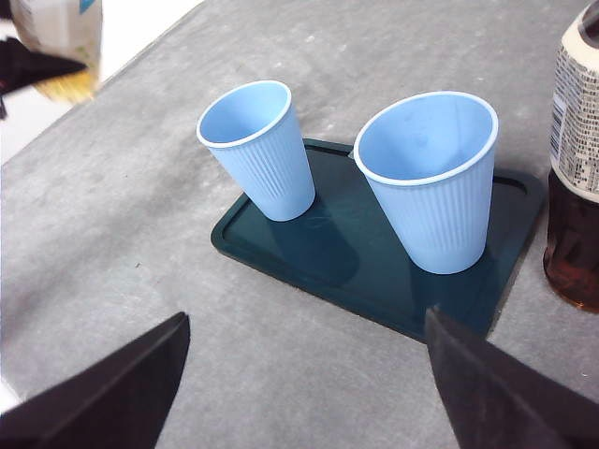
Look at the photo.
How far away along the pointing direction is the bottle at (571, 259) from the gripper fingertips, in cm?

roughly 11.3 cm

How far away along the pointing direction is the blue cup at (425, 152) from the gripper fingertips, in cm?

roughly 18.8 cm

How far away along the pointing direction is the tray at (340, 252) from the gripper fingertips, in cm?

roughly 21.6 cm

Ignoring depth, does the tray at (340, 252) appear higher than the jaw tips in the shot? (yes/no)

yes

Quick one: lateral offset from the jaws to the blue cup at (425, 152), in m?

right 0.082 m

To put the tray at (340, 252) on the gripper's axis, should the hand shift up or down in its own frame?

down

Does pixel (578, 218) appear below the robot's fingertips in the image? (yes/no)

no

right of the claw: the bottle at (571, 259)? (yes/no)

yes

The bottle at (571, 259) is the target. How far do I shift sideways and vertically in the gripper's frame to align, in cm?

right 15.0 cm and down 3.5 cm

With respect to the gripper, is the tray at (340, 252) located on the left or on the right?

right

